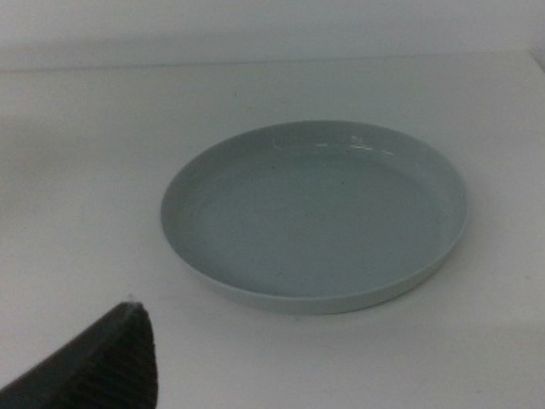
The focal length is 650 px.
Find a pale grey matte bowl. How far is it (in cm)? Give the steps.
Pixel: (313, 209)
Edges: (161, 216), (466, 216)
Size in pixels = 466 - 161 = 305 px
Real size ≈ 17.9 cm
Depth = focal length · real size / size in pixels = 650 · 17.9 / 305 = 38.1 cm
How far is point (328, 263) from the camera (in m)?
0.367
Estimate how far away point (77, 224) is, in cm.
41.2
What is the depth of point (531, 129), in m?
0.498
